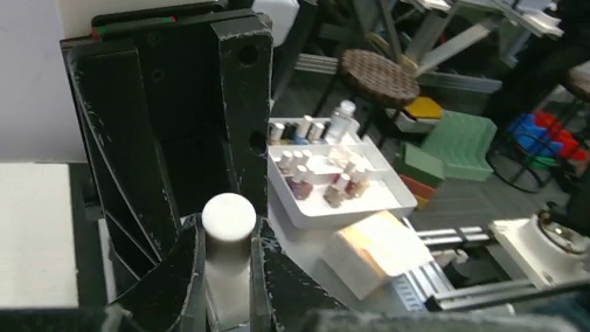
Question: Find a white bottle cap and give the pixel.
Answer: column 229, row 220

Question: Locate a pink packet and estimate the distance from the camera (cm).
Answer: There isn't a pink packet in this view.

